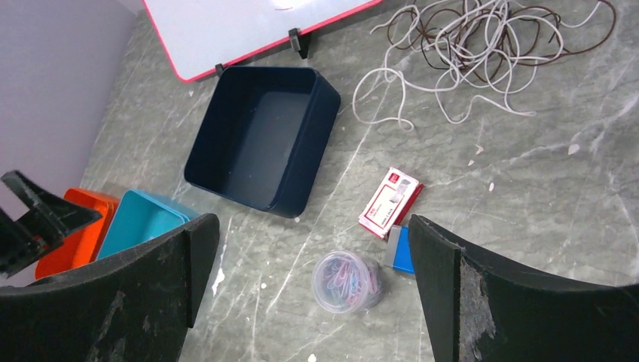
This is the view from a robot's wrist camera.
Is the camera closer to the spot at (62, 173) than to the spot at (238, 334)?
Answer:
No.
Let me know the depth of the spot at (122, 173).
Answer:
Approximately 0.664 m.
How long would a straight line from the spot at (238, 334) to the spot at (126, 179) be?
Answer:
Approximately 0.416 m.
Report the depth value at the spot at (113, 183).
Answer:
Approximately 0.671 m.
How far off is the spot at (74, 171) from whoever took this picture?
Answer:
Approximately 0.747 m.
